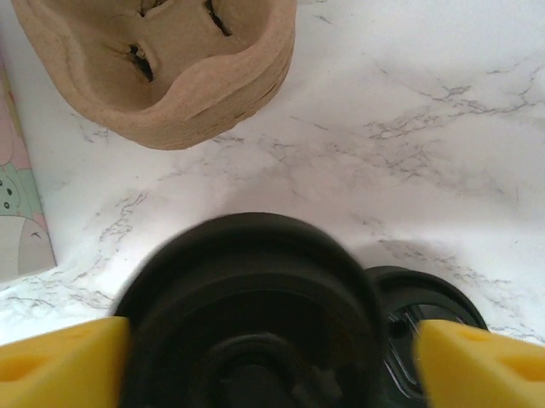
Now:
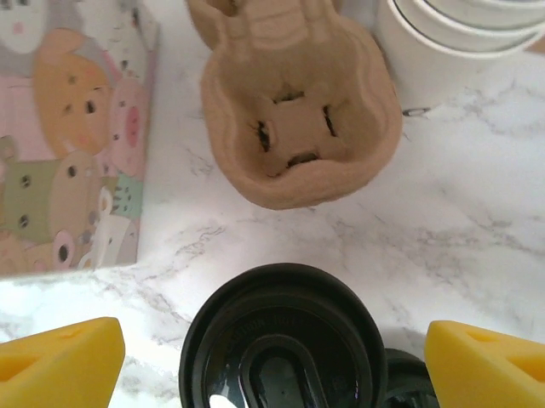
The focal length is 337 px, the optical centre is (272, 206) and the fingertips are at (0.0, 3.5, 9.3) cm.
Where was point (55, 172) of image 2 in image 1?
out of view
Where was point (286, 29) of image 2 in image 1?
out of view
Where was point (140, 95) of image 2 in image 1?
out of view
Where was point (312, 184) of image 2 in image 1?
[199, 93]
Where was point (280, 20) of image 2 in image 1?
out of view
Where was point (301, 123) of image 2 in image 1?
[182, 30]
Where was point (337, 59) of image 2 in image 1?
out of view
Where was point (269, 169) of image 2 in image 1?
[156, 99]
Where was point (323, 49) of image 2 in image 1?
out of view
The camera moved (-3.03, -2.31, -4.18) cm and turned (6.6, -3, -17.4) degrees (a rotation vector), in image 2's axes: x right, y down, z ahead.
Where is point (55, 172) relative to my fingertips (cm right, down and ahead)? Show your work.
In image 1: out of view, so can't triangulate
Estimated depth ≈ 16.7 cm
Right of the camera = (x - centre x) * depth / focal length = (55 - 272) * 16.7 / 337 = -10.8 cm
Down from the camera = (y - centre y) * depth / focal length = (172 - 206) * 16.7 / 337 = -1.7 cm
Offset = (right, down, depth) - fingertips = (-10.8, -1.7, 16.7) - (0.0, 3.5, 9.3) = (-10.8, -5.2, 7.4) cm
Is that point where the fingertips would close? no
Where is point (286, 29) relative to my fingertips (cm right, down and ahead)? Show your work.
In image 1: out of view, so can't triangulate
Estimated depth ≈ 19.5 cm
Right of the camera ≈ 0.8 cm
Down from the camera ≈ -10.4 cm
Offset = (right, down, depth) - fingertips = (0.8, -10.4, 19.5) - (0.0, 3.5, 9.3) = (0.8, -13.9, 10.2) cm
Is that point where the fingertips would close? no
